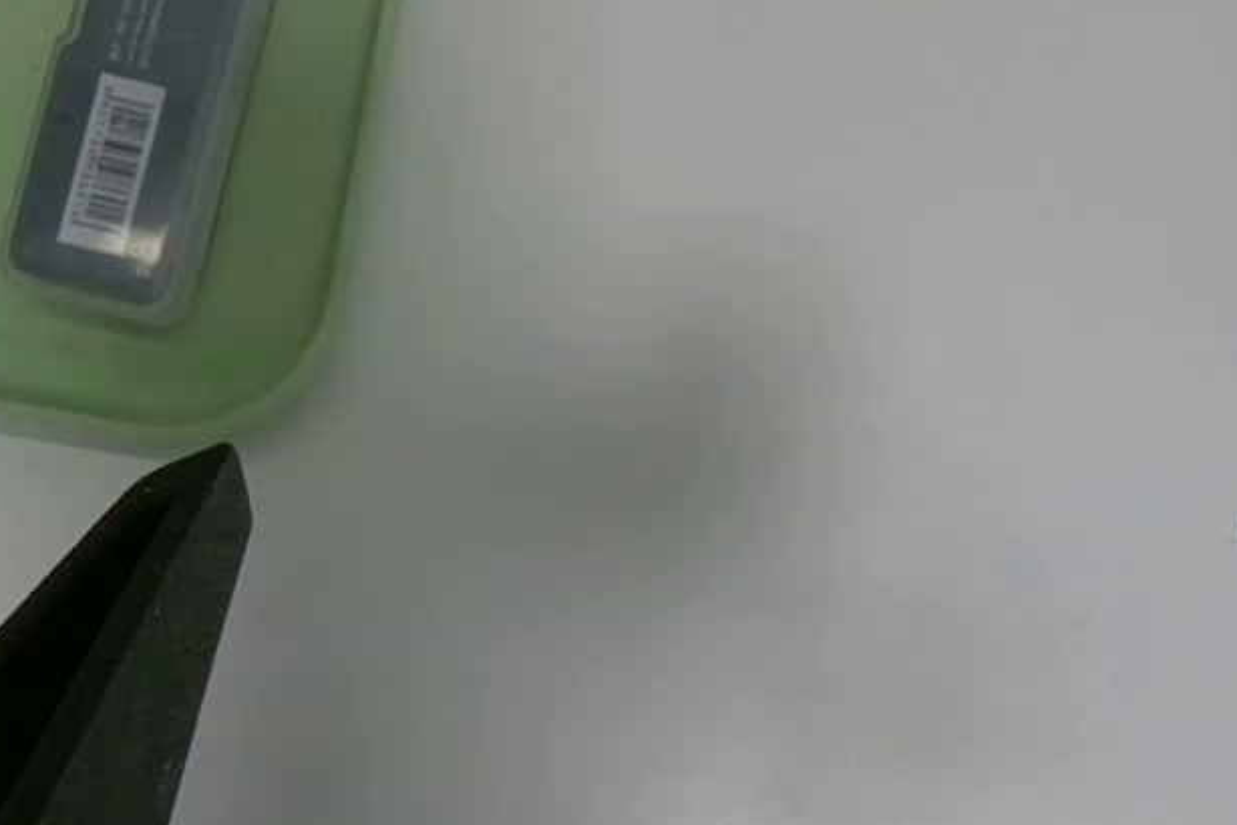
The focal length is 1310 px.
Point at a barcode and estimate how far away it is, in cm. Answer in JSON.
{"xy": [105, 184], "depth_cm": 25.1}
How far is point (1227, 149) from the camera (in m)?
0.274
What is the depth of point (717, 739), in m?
0.266
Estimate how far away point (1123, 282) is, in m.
0.272
